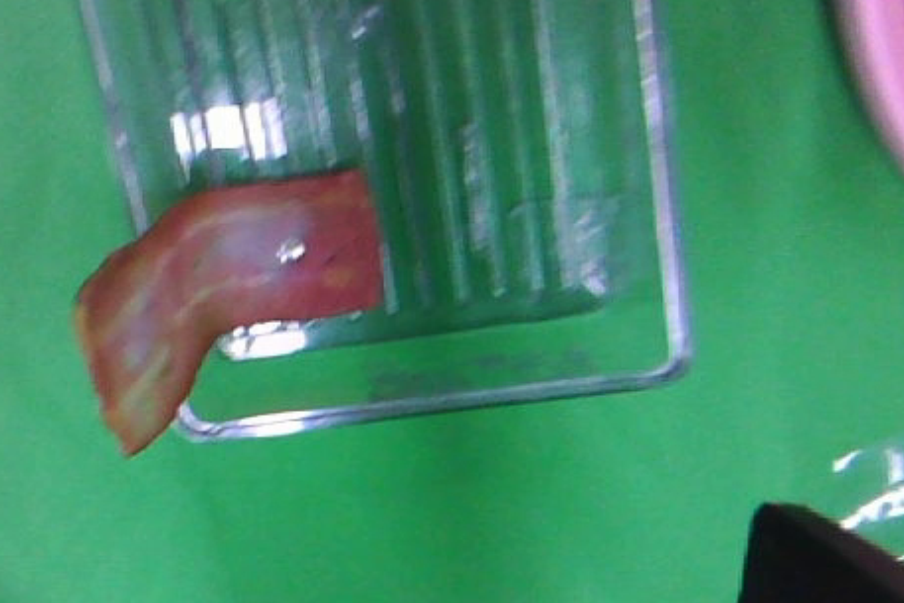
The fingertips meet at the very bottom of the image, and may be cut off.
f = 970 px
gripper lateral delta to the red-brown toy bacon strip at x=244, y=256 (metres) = 0.027 left
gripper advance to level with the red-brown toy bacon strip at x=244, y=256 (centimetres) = 16.8
